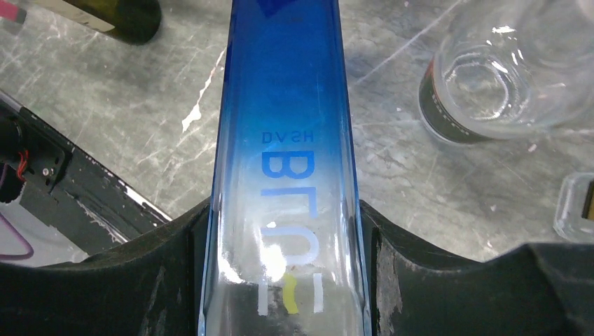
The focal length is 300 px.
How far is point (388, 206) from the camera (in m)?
0.32
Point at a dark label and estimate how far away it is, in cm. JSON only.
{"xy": [444, 118], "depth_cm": 21.9}
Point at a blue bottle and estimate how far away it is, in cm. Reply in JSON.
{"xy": [285, 280], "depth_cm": 10.6}
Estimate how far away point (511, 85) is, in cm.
16.0
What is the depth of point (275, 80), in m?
0.14
